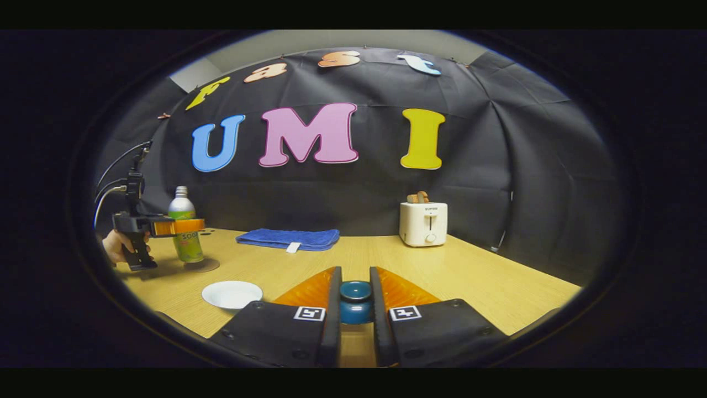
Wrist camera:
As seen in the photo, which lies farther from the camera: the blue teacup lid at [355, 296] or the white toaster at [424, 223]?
the white toaster
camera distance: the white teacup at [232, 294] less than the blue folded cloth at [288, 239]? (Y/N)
Y
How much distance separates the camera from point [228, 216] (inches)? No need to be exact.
25 inches
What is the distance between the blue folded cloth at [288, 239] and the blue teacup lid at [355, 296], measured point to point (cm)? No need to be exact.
52 centimetres
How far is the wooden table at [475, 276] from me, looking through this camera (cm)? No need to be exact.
26 centimetres
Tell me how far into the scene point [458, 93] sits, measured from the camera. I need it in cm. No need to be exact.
54 centimetres
